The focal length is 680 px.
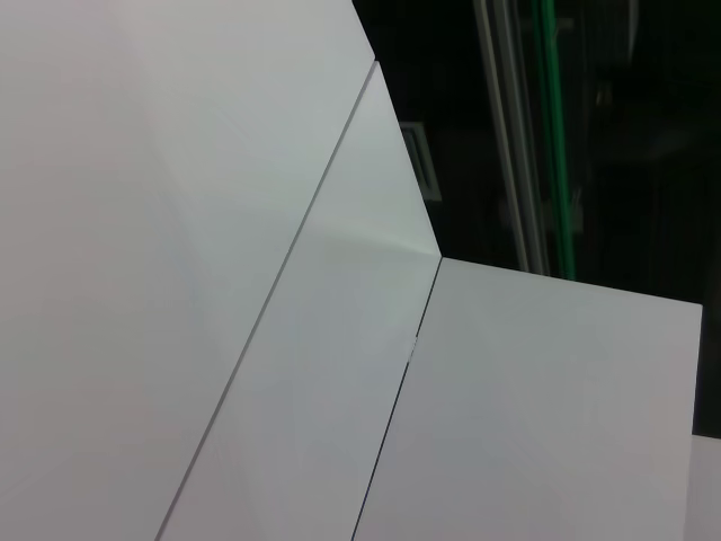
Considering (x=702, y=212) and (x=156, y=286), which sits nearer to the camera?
(x=156, y=286)

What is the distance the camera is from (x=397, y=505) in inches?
33.95

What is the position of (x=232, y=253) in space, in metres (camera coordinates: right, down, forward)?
(-0.100, -0.018, 0.567)

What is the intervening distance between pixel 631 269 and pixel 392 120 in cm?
325.8

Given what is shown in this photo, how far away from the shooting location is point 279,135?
2.033 feet

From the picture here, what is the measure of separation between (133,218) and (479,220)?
294.8cm

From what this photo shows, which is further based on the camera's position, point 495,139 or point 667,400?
point 495,139

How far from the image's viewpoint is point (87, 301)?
433 mm

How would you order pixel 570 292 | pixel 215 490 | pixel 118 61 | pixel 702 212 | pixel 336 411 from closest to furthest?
pixel 118 61 → pixel 215 490 → pixel 336 411 → pixel 570 292 → pixel 702 212

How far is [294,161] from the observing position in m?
0.646

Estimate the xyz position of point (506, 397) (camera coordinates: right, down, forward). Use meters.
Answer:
(0.212, 0.171, 0.953)

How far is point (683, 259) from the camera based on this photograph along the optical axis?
141.34 inches

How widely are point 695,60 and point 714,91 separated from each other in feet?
0.605

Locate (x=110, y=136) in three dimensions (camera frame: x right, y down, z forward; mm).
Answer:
(-154, -88, 441)

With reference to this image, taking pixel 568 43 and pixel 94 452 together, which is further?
pixel 568 43

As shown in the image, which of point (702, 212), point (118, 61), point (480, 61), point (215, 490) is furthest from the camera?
point (702, 212)

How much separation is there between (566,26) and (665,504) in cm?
209.0

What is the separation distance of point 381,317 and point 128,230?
0.463 m

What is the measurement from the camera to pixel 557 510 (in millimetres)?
854

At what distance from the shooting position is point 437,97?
8.619 ft

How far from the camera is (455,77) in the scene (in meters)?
2.501

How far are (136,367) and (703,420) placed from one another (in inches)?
195.82

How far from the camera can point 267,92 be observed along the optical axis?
59.8cm
